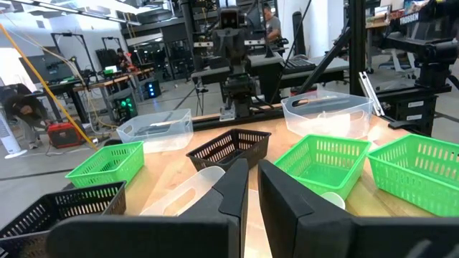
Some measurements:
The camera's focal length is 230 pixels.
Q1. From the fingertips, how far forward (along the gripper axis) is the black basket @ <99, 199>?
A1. About 24.2 cm, forward only.

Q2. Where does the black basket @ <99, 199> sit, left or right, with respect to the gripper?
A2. I'm going with left.

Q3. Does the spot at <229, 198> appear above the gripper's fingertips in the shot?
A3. No.

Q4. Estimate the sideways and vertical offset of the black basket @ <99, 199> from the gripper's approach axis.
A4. Shift 24.3 cm left and 19.6 cm down.

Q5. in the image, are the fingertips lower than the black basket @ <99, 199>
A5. No.

